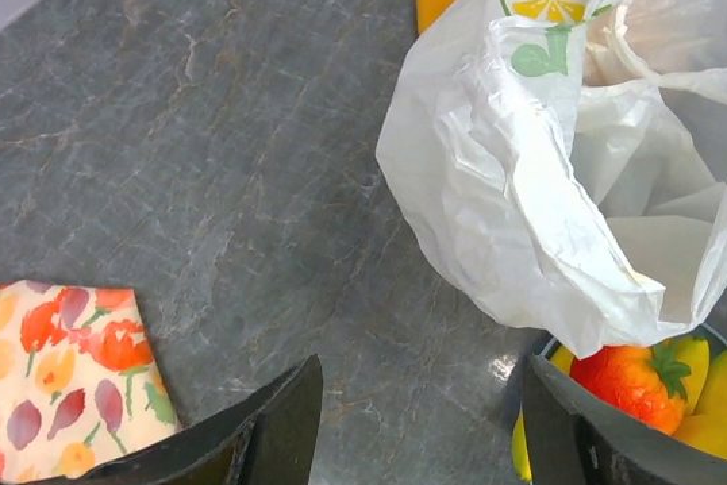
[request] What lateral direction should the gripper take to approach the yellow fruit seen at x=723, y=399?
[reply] Right.
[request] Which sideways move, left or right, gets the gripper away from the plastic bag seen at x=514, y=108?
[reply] Left.
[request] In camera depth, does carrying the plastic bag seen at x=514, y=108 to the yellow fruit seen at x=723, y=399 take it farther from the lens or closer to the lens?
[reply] Farther.
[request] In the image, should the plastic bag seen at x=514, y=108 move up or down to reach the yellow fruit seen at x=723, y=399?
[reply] Down.
